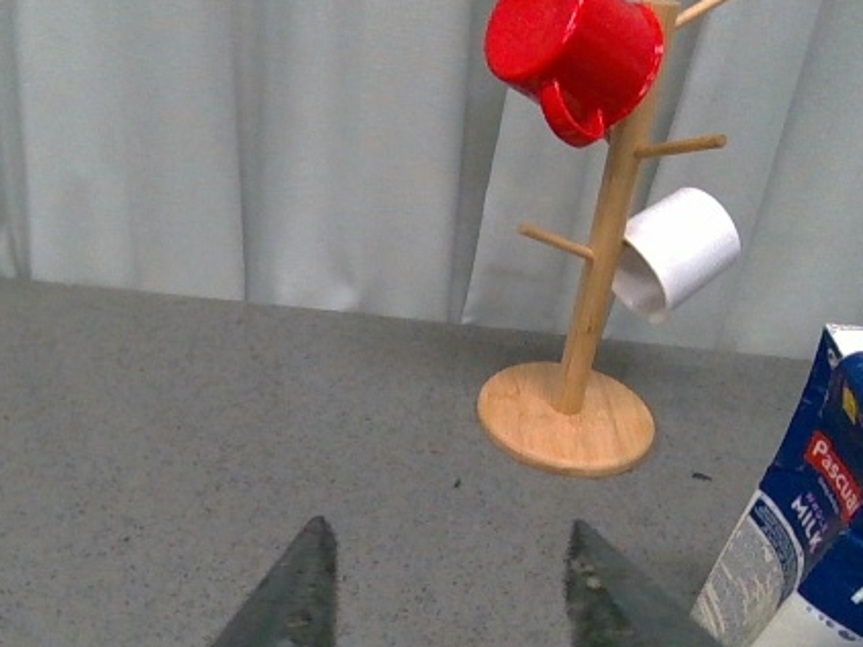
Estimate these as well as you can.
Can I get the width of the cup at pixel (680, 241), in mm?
about 61 mm
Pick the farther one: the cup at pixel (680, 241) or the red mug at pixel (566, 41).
the cup
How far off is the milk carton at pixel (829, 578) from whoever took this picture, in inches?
about 12.5 in
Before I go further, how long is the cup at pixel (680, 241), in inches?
about 3.6 in
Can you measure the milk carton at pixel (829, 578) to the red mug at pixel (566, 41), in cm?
about 27.2 cm
